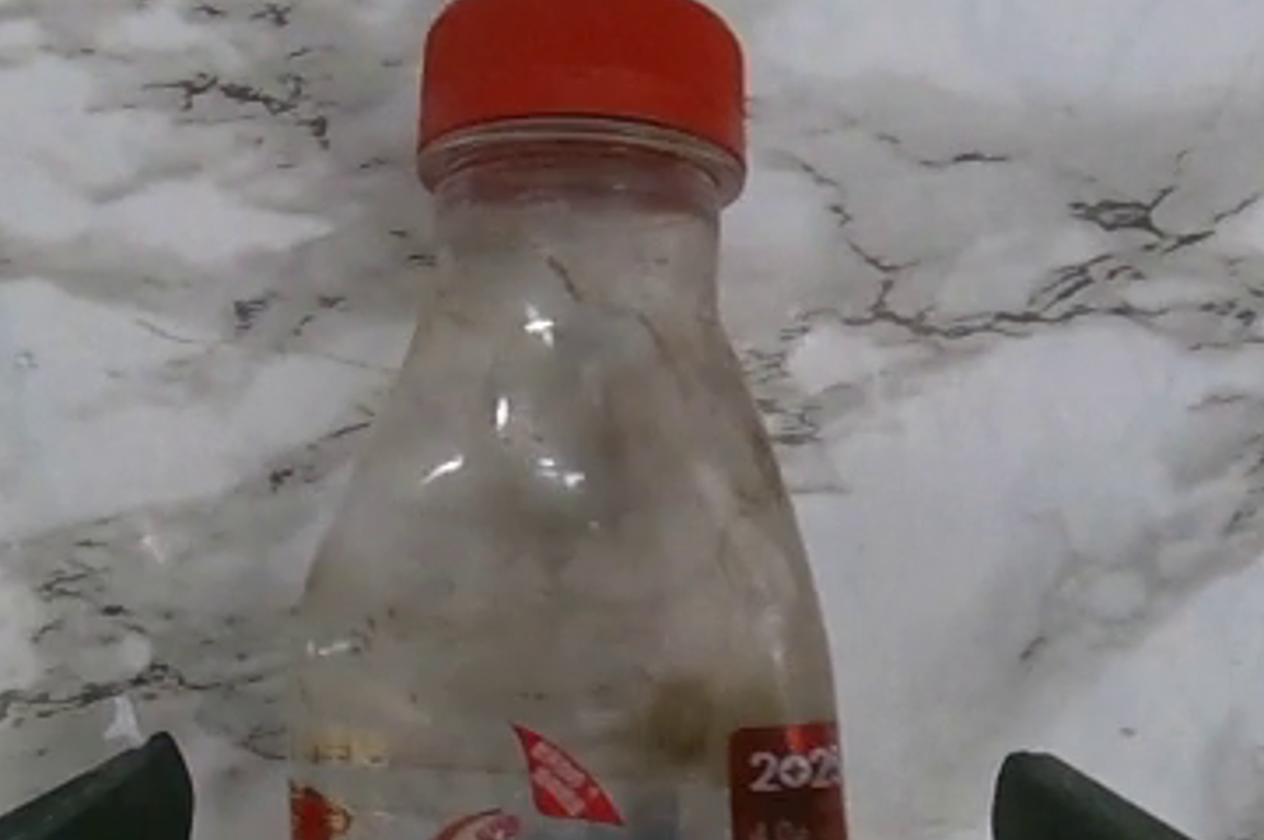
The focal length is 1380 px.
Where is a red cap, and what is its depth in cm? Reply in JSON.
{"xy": [544, 47], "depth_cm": 14.9}
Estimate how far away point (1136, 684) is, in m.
0.221
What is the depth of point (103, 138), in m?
0.176
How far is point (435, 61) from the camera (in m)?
0.159
